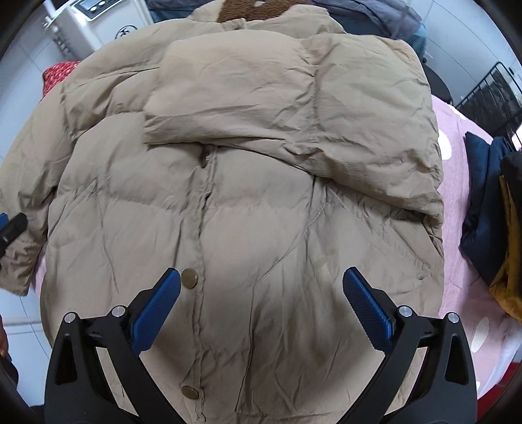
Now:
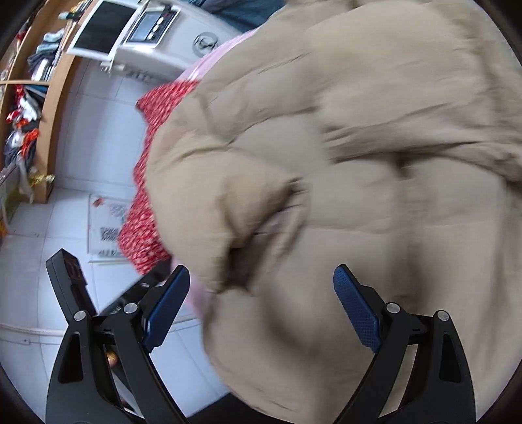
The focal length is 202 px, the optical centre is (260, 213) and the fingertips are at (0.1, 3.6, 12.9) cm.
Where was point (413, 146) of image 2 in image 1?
[210, 136]
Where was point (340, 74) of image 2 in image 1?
[171, 77]
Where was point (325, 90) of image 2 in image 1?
[157, 88]
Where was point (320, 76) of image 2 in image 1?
[159, 77]
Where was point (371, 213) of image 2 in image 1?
[163, 189]
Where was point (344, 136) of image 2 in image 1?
[154, 124]
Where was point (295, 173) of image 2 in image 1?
[118, 153]
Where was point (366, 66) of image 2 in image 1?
[197, 74]
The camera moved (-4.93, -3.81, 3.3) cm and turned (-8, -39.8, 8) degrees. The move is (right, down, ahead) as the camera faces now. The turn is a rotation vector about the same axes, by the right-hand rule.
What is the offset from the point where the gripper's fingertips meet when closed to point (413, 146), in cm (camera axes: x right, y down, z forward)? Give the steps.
Same point in image 1: (210, 136)
Lens distortion: too large to triangulate
Estimated depth: about 12.4 cm
Right of the camera: about 12.7 cm
Down from the camera: about -5.5 cm
Offset = (right, down, depth) - fingertips = (12.7, -5.5, 12.4) - (0.1, 3.6, 12.9) = (12.6, -9.1, -0.5) cm
Between the fingers? no
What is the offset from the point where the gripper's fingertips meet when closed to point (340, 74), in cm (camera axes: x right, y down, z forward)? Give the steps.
Same point in image 1: (171, 77)
Lens distortion: too large to triangulate
Estimated depth: about 14.1 cm
Right of the camera: about 7.3 cm
Down from the camera: about -12.7 cm
Offset = (right, down, depth) - fingertips = (7.3, -12.7, 14.1) - (0.1, 3.6, 12.9) = (7.2, -16.3, 1.2) cm
Between the fingers? no
